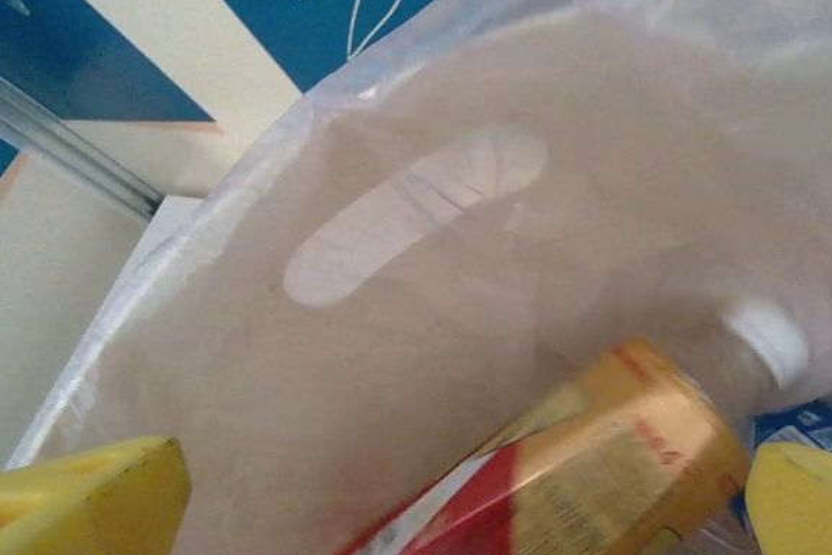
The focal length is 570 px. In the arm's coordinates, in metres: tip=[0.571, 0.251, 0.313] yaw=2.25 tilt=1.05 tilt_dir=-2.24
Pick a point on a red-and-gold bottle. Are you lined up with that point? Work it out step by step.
Red-and-gold bottle: at (606, 502)
Going straight down, the gripper lands at: (581, 530)
Error right in the image ≈ 0.008 m
Error up in the image ≈ 0.007 m
Image right, in the arm's axes = (cos(yaw), sin(yaw)) = (cos(2.25), sin(2.25)) = (-0.628, 0.778)
Image up, in the arm's axes = (-sin(yaw), cos(yaw)) = (-0.778, -0.628)
Move = error right × image right + error up × image up = 0.008 × (-0.628, 0.778) + 0.007 × (-0.778, -0.628) = (-0.010, 0.002) m
Goal = tip + move = (0.571, 0.251) + (-0.010, 0.002) = (0.561, 0.253) m
Length of the move = √((-0.010)² + 0.002²) = 0.010 m
Lined up (within 0.02 m)? 0.010 < 0.02, so yes
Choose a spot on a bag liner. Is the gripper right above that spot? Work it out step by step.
Bag liner: at (433, 322)
Going straight down, the gripper lands at: (581, 530)
Error right in the image ≈ -0.043 m
Error up in the image ≈ 0.068 m
Image right, in the arm's axes = (cos(yaw), sin(yaw)) = (cos(2.25), sin(2.25)) = (-0.628, 0.778)
Image up, in the arm's axes = (-sin(yaw), cos(yaw)) = (-0.778, -0.628)
Move = error right × image right + error up × image up = -0.043 × (-0.628, 0.778) + 0.068 × (-0.778, -0.628) = (-0.026, -0.076) m
Goal = tip + move = (0.571, 0.251) + (-0.026, -0.076) = (0.545, 0.175) m
Length of the move = √((-0.026)² + (-0.076)²) = 0.080 m
Lined up (within 0.02 m)? 0.080 ≥ 0.02, so no
